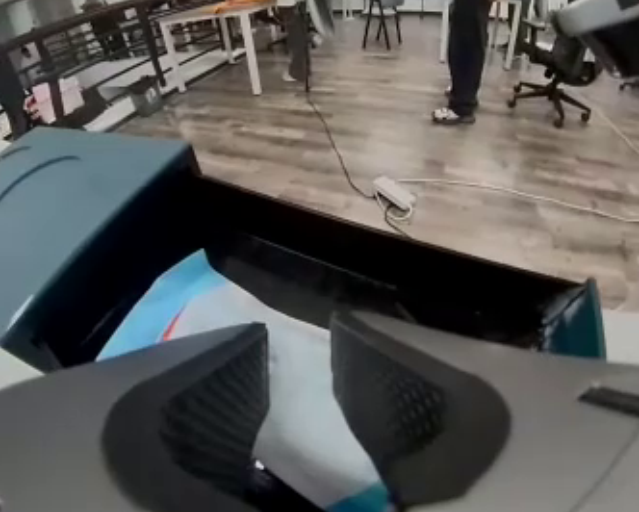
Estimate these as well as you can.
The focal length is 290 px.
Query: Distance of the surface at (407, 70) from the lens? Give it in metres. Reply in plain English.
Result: Estimated at 2.29 m.
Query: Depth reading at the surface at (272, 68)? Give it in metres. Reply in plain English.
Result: That's 2.40 m.
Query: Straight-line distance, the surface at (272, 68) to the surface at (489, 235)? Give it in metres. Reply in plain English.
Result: I get 2.44 m.
